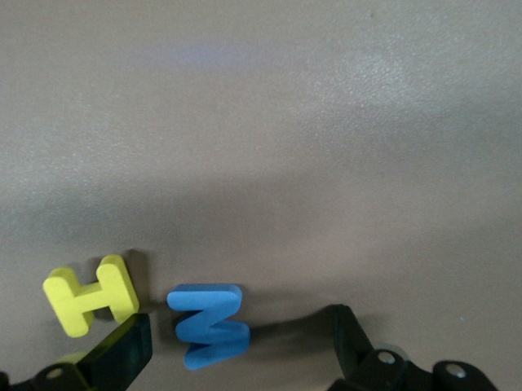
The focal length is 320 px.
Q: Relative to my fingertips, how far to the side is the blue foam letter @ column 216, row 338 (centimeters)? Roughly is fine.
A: That's 1 centimeter left.
